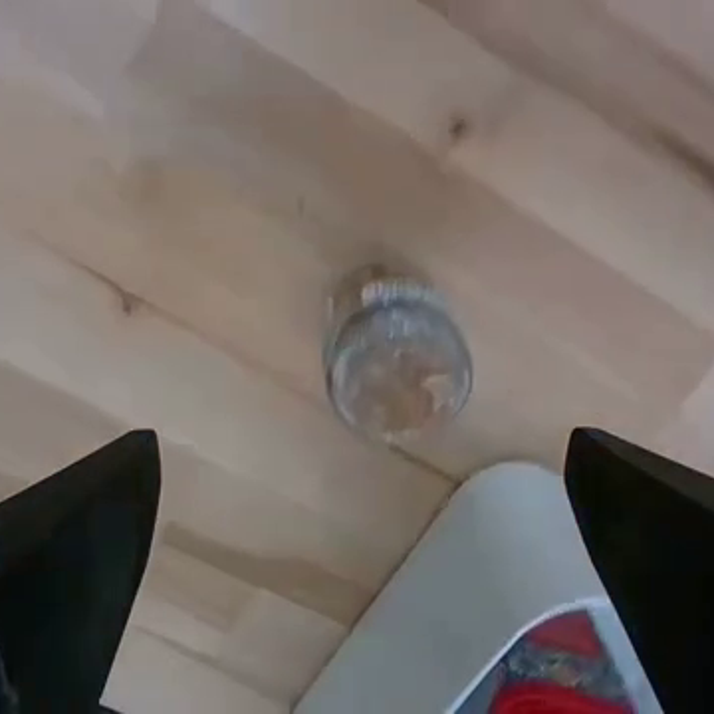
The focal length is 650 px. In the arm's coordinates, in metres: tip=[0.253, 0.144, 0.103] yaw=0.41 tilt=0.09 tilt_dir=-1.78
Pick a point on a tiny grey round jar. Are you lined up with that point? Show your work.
Tiny grey round jar: pixel (399, 357)
Going straight down, the gripper lands at: (373, 314)
Gap right in the picture ≈ 0.006 m
Gap up in the picture ≈ -0.008 m
Picture right, in the arm's axes = (cos(yaw), sin(yaw)) = (cos(0.41), sin(0.41)) = (0.917, 0.399)
Picture up, in the arm's axes = (-sin(yaw), cos(yaw)) = (-0.399, 0.917)
Move = gap right × picture right + gap up × picture up = 0.006 × (0.917, 0.399) + (-0.008) × (-0.399, 0.917) = (0.009, -0.005) m
Target = tip + move = (0.253, 0.144) + (0.009, -0.005) = (0.262, 0.139) m
Length of the move = √(0.009² + (-0.005)²) = 0.010 m
Lined up (within 0.02 m)? 0.010 < 0.02, so yes
